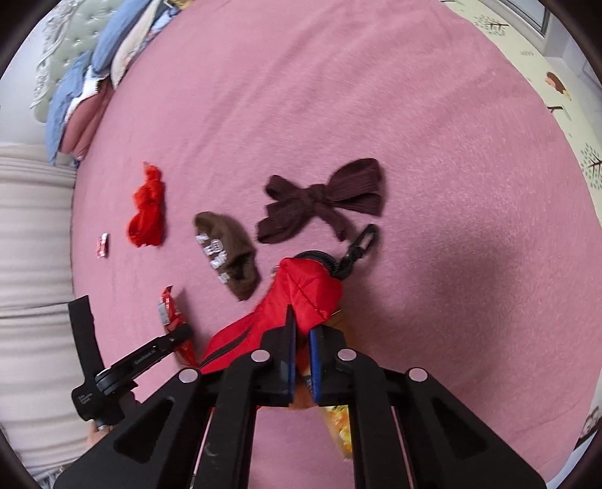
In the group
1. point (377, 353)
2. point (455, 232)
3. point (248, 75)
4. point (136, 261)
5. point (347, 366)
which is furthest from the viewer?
point (136, 261)

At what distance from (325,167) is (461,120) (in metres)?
0.131

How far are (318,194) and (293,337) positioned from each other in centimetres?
11.7

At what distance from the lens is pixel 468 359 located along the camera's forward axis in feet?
0.431

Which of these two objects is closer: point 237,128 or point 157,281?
point 237,128

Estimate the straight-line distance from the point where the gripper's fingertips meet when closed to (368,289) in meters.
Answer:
0.068

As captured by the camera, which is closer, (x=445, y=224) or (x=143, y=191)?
(x=445, y=224)

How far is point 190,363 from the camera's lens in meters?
0.262

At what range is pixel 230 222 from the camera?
0.747ft

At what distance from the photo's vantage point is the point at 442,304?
14.5 cm

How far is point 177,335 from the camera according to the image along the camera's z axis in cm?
24.0

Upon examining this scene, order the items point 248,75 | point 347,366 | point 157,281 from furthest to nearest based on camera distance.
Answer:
1. point 157,281
2. point 248,75
3. point 347,366

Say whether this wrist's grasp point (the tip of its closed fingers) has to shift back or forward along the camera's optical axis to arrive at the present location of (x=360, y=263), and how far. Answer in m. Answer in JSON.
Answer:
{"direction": "forward", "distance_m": 0.046}

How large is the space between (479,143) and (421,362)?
183mm

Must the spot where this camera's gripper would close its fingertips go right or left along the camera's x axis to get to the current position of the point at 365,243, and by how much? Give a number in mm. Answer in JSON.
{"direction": "right", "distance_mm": 49}

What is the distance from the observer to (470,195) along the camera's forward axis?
136 mm

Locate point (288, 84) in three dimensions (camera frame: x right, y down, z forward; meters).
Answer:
(-0.013, -0.185, 0.204)

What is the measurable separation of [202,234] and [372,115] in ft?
0.676

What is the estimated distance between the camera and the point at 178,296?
28.6cm

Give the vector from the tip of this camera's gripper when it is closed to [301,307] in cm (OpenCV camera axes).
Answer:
(0.0, -1.2, -2.9)

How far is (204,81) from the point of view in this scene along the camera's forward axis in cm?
27.8

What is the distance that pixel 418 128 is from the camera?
0.151 metres

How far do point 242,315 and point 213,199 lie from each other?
5.31 inches

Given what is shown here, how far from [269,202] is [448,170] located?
6.30 inches

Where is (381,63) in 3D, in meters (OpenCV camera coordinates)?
(0.080, -0.186, 0.159)

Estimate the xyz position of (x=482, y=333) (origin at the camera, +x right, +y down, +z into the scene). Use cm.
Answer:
(14.1, 6.3, 12.8)
